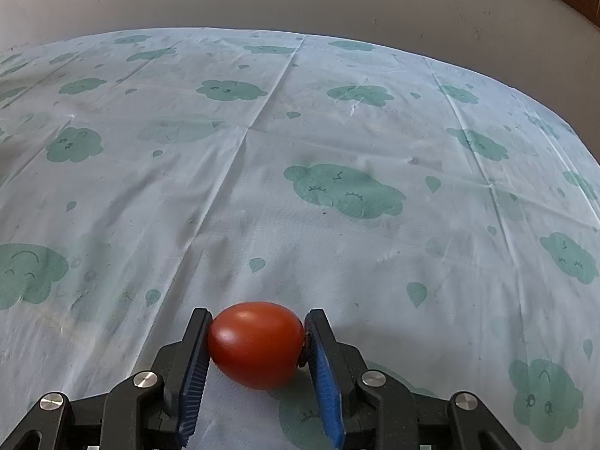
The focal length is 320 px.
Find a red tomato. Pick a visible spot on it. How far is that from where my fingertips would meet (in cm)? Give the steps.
Where the fingertips would meet: pixel (259, 326), depth ≈ 12.9 cm
Red tomato: pixel (257, 340), depth ≈ 9.5 cm
Forward = object depth - fingertip depth = 9.5 - 12.9 = -3.4 cm
Right of the fingertips ≈ -0.1 cm
Down from the fingertips ≈ -0.5 cm
Straight-line distance = √(forward² + right² + down²) = √((-3.4)² + (-0.1)² + (-0.5)²) = 3.4 cm
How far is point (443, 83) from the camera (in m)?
0.311
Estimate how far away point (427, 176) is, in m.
0.190
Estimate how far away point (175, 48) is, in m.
0.359
